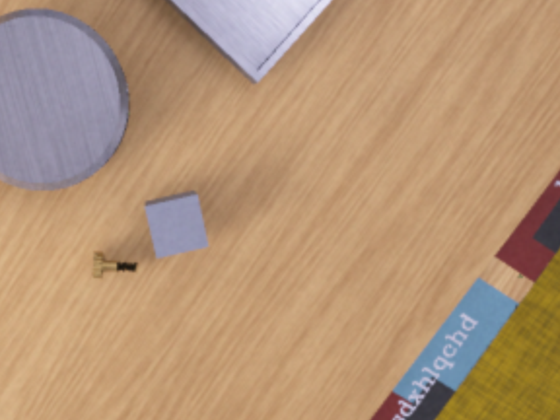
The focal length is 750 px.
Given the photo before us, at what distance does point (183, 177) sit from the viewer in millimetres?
401

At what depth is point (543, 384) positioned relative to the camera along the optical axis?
4.100ft

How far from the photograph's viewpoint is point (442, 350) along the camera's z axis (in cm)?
43.8

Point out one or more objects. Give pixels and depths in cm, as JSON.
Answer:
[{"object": "can", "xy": [39, 100], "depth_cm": 35.1}, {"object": "bolt", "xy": [109, 265], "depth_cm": 38.9}, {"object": "block", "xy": [175, 224], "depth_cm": 37.6}]

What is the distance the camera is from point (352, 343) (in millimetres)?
427

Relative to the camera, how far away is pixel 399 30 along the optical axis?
41.3cm

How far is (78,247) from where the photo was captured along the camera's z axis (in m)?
0.395
